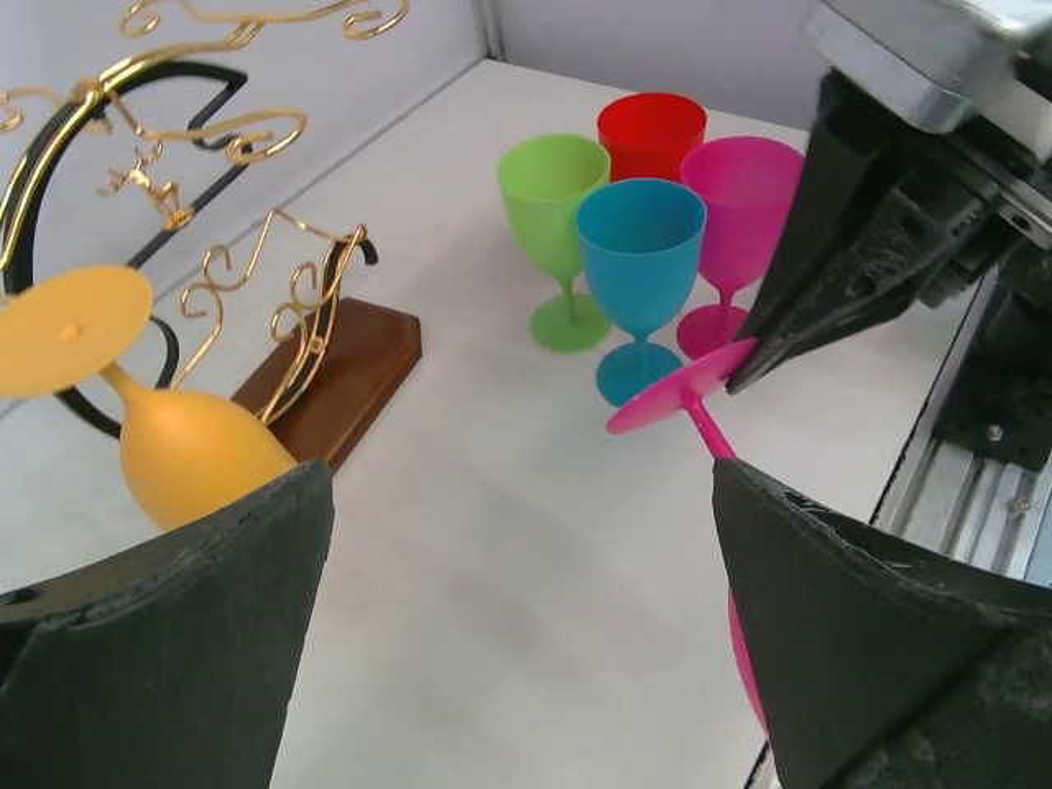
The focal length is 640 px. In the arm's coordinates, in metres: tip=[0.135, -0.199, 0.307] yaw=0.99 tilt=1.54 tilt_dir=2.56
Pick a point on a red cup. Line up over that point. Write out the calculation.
Red cup: pixel (648, 130)
Spot straight below the gripper: (588, 727)
Offset right in the image ≈ 0.081 m
Offset up in the image ≈ 0.410 m
Image right, in the arm's axes = (cos(yaw), sin(yaw)) = (cos(0.99), sin(0.99)) = (0.549, 0.836)
Image up, in the arm's axes = (-sin(yaw), cos(yaw)) = (-0.836, 0.549)
Move = offset right × image right + offset up × image up = 0.081 × (0.549, 0.836) + 0.410 × (-0.836, 0.549) = (-0.298, 0.293) m
Goal = tip + move = (0.135, -0.199) + (-0.298, 0.293) = (-0.163, 0.094) m
Distance to move = √((-0.298)² + 0.293²) = 0.418 m
Lined up to begin with (within 0.02 m)? 0.418 ≥ 0.02, so no
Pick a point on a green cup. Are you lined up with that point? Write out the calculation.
Green cup: pixel (546, 176)
Spot straight below the gripper: (588, 727)
Offset right in the image ≈ -0.004 m
Offset up in the image ≈ 0.365 m
Image right, in the arm's axes = (cos(yaw), sin(yaw)) = (cos(0.99), sin(0.99)) = (0.549, 0.836)
Image up, in the arm's axes = (-sin(yaw), cos(yaw)) = (-0.836, 0.549)
Move = offset right × image right + offset up × image up = -0.004 × (0.549, 0.836) + 0.365 × (-0.836, 0.549) = (-0.307, 0.197) m
Goal = tip + move = (0.135, -0.199) + (-0.307, 0.197) = (-0.172, -0.002) m
Distance to move = √((-0.307)² + 0.197²) = 0.365 m
Lined up (within 0.02 m)? 0.365 ≥ 0.02, so no
